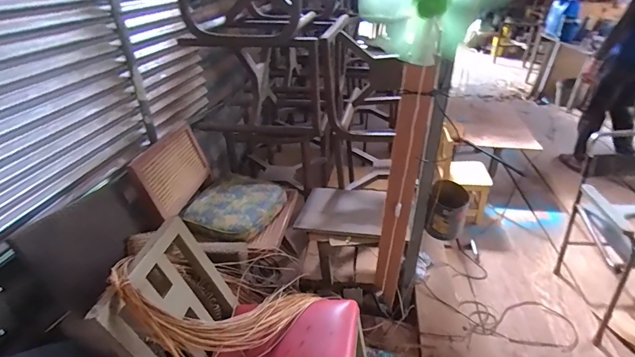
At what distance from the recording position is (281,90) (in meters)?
2.650

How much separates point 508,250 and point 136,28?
2249 millimetres

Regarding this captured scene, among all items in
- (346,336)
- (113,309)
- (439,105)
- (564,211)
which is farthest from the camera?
(564,211)

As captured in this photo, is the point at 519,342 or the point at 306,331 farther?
the point at 519,342

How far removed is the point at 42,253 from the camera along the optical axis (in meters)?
1.278

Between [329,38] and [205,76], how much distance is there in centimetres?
102.9

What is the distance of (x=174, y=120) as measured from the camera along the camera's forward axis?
6.770 feet

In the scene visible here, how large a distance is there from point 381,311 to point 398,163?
750 mm

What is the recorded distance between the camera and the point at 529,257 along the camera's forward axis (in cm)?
205.3

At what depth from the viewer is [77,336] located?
1213 mm

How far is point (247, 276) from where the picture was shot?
1.517 m

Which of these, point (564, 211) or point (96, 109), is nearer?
point (96, 109)

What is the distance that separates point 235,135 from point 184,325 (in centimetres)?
135.6

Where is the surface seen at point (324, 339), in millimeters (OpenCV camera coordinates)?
(23, 511, 1147)

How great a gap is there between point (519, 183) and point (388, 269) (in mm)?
1525

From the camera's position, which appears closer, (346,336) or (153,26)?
(346,336)

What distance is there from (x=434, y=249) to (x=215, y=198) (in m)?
1.209

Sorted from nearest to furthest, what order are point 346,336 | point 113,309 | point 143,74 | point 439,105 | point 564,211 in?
point 113,309 < point 346,336 < point 439,105 < point 143,74 < point 564,211

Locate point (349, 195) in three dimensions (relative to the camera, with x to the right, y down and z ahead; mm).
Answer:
(168, 93, 1912)

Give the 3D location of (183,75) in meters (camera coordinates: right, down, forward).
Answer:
(-0.770, -0.588, 2.057)

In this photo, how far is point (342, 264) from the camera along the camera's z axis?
2007 millimetres

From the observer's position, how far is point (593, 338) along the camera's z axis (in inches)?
62.30

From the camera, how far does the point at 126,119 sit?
5.612 ft
